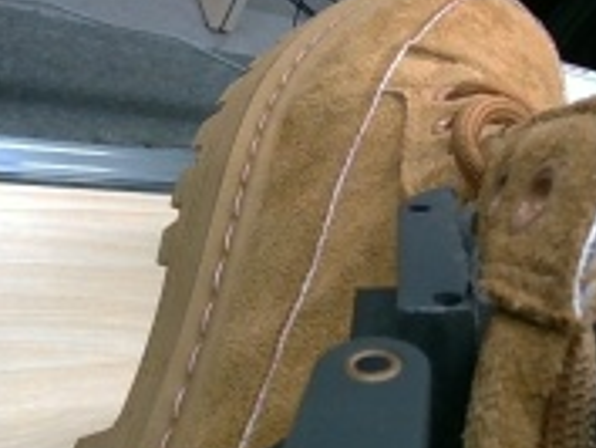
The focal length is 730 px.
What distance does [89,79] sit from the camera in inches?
58.78

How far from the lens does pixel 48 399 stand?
37.0 cm

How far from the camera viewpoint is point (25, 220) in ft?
1.419

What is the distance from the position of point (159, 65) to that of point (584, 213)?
5.241ft

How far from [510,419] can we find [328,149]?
0.083 m

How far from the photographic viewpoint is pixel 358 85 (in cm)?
15.7

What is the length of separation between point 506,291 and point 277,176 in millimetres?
78

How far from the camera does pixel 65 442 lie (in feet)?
1.182

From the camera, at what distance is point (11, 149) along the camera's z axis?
50.91 inches

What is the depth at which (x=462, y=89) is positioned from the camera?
159 mm

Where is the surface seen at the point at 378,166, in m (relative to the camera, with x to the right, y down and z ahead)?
(0.016, -0.011, 0.143)

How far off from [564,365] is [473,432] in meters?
0.012

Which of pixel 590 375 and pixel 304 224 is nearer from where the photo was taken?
pixel 590 375

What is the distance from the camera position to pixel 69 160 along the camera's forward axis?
132.6 centimetres

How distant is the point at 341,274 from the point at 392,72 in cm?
5.2

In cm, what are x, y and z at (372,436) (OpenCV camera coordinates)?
(0.6, 1.8, 6.3)

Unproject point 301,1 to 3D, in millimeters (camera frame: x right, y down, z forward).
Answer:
(14, -614, 2024)

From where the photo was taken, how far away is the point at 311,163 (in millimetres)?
150

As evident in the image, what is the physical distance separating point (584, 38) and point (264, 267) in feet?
4.210

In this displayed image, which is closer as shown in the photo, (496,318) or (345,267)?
(496,318)
